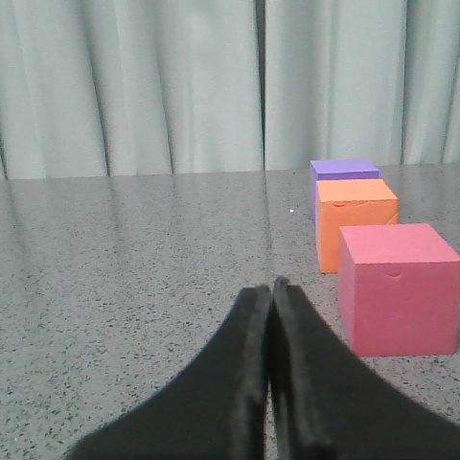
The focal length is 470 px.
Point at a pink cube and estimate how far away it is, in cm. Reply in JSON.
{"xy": [400, 270], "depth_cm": 25.8}
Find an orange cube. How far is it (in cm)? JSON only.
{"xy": [349, 201], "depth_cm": 36.2}
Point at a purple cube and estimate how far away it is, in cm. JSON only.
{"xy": [353, 168], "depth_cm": 47.3}
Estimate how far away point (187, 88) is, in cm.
70.2
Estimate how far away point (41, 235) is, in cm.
49.4
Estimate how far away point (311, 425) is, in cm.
6.3
